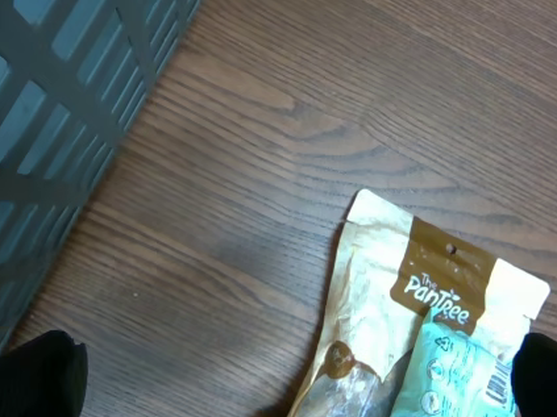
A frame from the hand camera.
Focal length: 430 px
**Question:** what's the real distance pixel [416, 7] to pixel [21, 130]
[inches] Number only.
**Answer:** 11.1

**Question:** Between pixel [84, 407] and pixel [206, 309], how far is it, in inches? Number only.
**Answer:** 3.8

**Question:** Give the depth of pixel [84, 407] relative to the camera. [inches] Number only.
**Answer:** 10.8

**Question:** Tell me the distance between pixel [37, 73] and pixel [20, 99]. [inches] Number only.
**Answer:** 0.4

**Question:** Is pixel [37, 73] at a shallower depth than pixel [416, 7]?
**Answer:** yes

